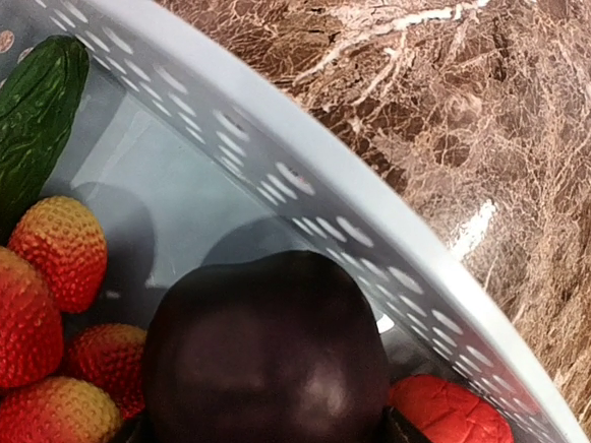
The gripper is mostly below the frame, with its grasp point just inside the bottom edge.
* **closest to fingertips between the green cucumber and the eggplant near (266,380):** the eggplant
